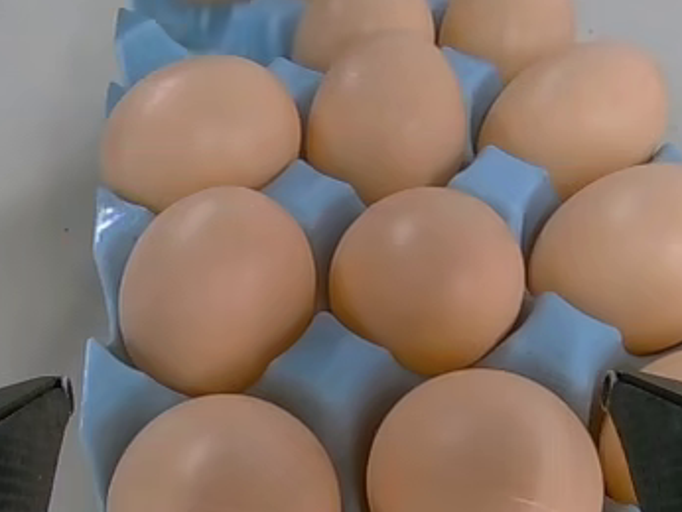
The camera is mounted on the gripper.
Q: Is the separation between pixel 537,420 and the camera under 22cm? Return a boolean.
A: true
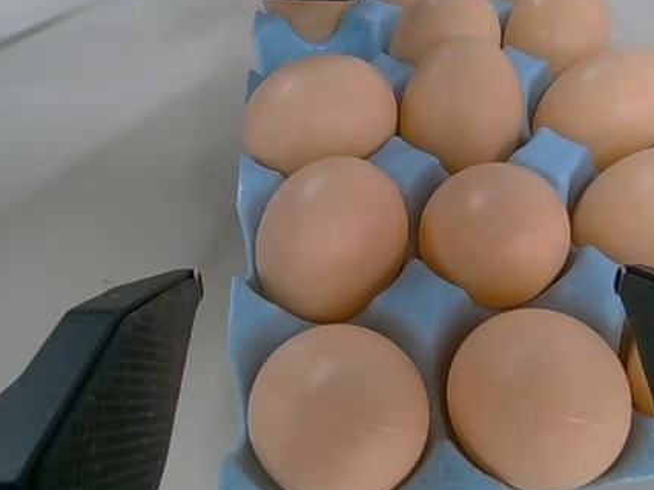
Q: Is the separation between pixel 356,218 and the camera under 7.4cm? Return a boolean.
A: false
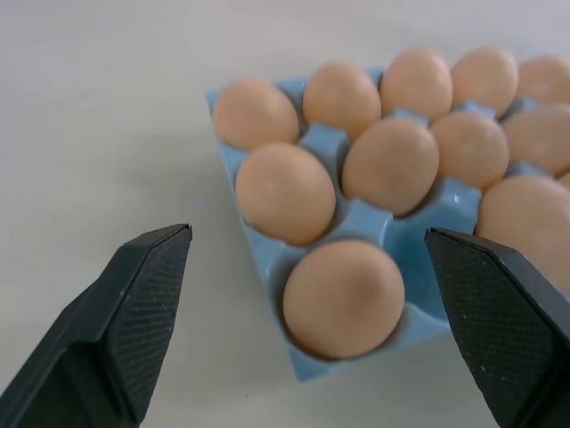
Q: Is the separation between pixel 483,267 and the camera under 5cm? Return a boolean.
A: false
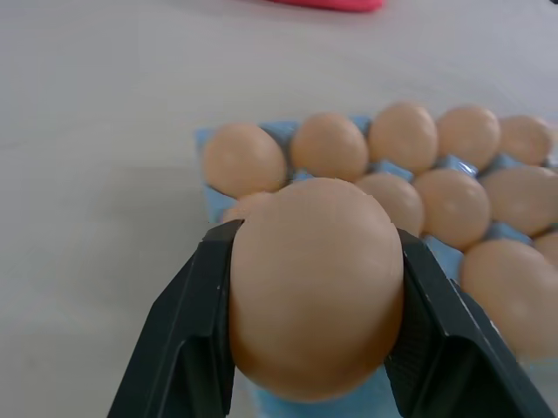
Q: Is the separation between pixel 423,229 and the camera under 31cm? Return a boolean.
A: true
